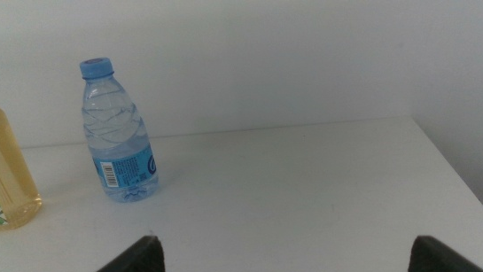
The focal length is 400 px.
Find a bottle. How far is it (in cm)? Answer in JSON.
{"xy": [114, 125], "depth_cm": 44.0}
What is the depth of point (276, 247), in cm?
38.2
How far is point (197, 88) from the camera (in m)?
0.610
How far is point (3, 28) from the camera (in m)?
0.569
